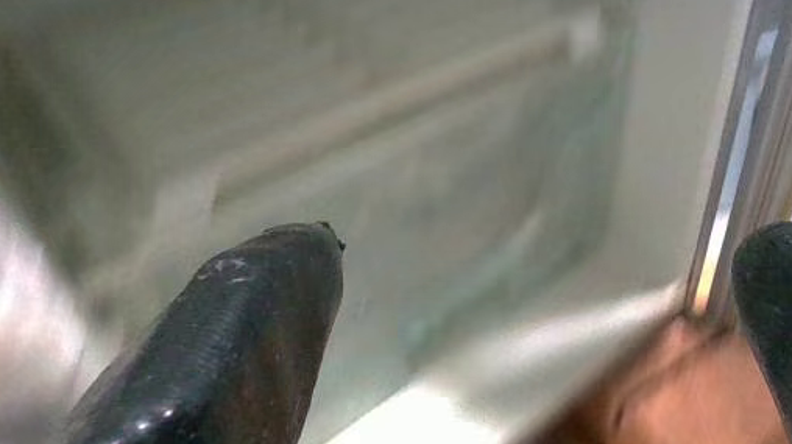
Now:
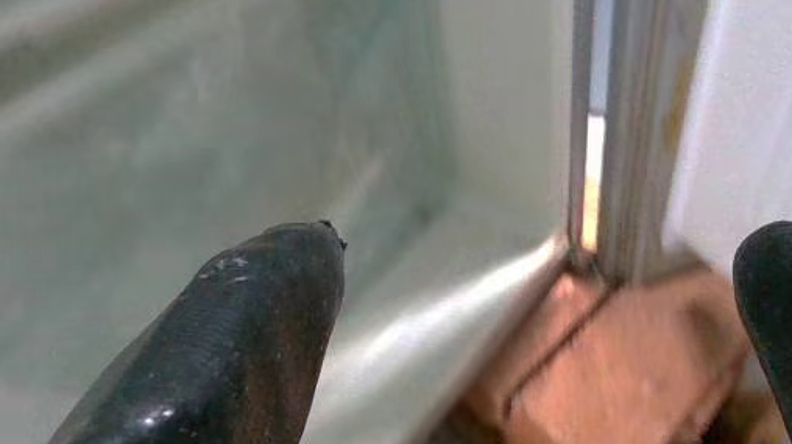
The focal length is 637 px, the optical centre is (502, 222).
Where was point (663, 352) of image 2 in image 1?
[751, 390]
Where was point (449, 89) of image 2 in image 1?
[619, 165]
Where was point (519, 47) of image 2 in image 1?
[680, 142]
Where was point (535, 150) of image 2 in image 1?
[675, 216]
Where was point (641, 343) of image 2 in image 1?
[734, 380]
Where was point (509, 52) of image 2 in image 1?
[672, 144]
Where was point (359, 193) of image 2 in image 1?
[541, 228]
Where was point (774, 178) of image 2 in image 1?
out of view
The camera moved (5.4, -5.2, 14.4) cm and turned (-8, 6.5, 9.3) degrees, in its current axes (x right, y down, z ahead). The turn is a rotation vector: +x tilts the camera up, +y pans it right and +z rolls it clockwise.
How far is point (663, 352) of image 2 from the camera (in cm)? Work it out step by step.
Same point in image 1: (751, 390)
Lens distortion: small
Without the rotation = (751, 390) rotated by (8, -6.5, -9.3) degrees = (682, 260)
Shift in y = 260 - 352 = -92 px
Pixels from centre = 260 - 222 = 38 px
Depth = (focal length * move down - pixels from centre * move ahead) / shift = (637 * (-5.2) - 38 * 14.4) / (-92) = (-3312.4 - 547.2) / (-92) = -3859.6 / (-92) = 42.0 cm
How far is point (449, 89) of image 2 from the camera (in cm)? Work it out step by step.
Same point in image 1: (619, 165)
Lens distortion: small
Without the rotation = (619, 165) rotated by (8, -6.5, -9.3) degrees = (530, 63)
Shift in x = 530 - 449 = 81 px
Pixels from centre = 530 - 502 = 28 px
Depth = (focal length * move right - pixels from centre * move ahead) / shift = (637 * 5.4 - 28 * 14.4) / 81 = (3439.8 - 403.2) / 81 = 3036.6 / 81 = 37.5 cm
